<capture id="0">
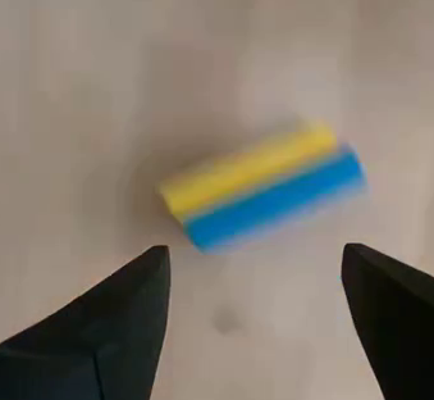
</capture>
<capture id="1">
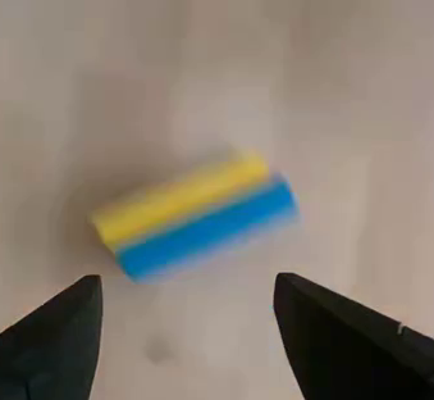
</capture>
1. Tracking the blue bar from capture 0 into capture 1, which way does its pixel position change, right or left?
left
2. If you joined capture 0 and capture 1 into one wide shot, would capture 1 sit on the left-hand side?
no
